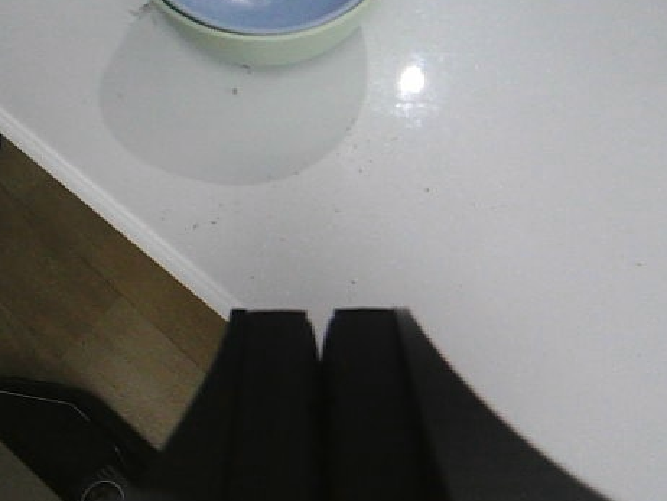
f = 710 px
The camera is 326 mm above the table.
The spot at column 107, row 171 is 0 mm above the table.
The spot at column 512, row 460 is 244 mm above the table.
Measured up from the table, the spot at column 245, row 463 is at 241 mm.
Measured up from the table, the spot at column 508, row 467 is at 245 mm.
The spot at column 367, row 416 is 233 mm above the table.
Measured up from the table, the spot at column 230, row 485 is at 244 mm.
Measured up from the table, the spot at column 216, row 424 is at 236 mm.
